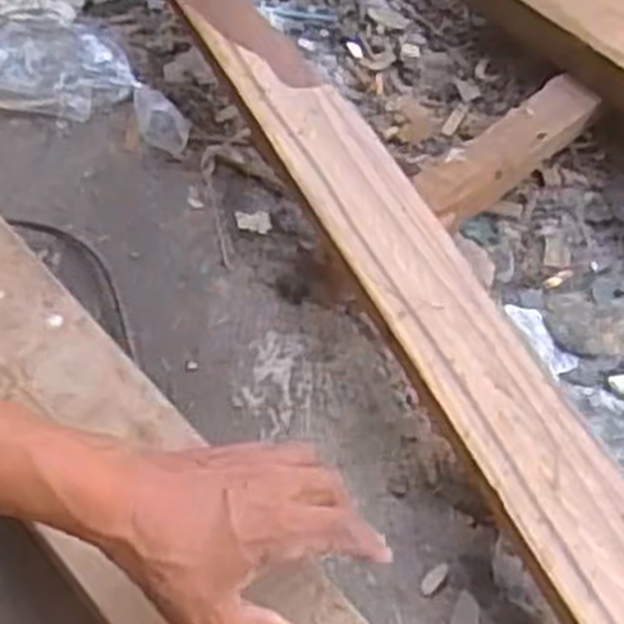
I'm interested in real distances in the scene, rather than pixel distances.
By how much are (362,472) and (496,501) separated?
0.118 metres

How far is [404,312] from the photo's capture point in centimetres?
70.6

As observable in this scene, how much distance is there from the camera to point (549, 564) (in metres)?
0.600

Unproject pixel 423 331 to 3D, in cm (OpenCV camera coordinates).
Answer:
(7.8, 1.3, 69.8)

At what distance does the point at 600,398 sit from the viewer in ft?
2.569

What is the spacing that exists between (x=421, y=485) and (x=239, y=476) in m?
0.212

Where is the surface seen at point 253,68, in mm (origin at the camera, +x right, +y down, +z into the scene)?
(-50, -209, 852)

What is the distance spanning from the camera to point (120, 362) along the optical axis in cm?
67.7

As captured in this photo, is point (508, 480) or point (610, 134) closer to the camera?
point (508, 480)

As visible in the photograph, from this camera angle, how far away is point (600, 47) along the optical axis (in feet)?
3.004

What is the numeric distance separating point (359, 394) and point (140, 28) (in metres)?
0.482

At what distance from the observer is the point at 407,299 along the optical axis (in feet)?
2.333

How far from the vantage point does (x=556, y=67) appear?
0.958 meters

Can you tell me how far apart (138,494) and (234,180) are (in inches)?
17.43

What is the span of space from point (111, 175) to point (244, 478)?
16.91 inches

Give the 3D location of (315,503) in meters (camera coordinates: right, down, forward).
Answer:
(0.002, 0.102, 0.552)

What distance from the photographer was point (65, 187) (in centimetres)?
87.0

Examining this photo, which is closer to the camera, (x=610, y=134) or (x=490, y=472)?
(x=490, y=472)

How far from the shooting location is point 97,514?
48.5 cm

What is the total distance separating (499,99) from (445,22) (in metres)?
0.123
